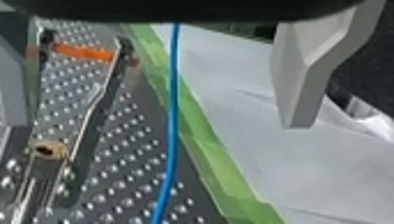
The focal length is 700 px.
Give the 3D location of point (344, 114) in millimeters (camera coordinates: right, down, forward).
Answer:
(181, 2, 902)

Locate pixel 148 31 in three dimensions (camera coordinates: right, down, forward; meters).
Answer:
(-0.056, -0.094, 0.813)

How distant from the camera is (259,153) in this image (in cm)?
62.6

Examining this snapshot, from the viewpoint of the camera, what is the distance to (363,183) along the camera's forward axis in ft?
2.170

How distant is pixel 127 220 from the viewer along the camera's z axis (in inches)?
17.43

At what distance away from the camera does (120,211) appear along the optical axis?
0.450 m

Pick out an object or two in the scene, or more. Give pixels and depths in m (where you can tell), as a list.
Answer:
- orange-tipped clip (51,158): 0.229 m
- blue cable (173,142)

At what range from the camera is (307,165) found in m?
0.650

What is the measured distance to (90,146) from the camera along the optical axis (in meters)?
0.232

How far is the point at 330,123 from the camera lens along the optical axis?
826 millimetres

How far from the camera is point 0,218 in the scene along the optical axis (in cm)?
39.7
